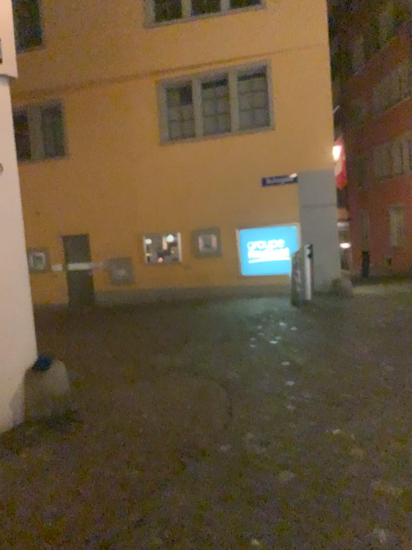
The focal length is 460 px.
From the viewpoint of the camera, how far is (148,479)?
120 inches

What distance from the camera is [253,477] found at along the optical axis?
9.66 ft

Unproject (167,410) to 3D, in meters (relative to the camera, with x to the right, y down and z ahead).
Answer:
(-0.34, 1.27, 4.18)

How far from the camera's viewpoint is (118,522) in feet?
8.63

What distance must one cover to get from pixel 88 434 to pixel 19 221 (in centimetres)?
190

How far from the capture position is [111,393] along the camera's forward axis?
4660 millimetres

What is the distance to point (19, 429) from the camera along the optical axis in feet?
12.8

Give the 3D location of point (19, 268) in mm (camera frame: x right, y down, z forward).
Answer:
(-1632, -4, 4074)

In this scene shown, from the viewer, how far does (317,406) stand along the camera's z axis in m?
4.02

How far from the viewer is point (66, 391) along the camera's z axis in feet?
13.9

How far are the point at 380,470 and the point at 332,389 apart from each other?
1.52m

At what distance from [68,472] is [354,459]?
1.93 m

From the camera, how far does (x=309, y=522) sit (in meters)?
2.44

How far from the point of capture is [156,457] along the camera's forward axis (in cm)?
332

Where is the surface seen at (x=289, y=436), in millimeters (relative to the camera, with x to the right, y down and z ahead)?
(635, 1253, 3480)

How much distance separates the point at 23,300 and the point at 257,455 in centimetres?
239
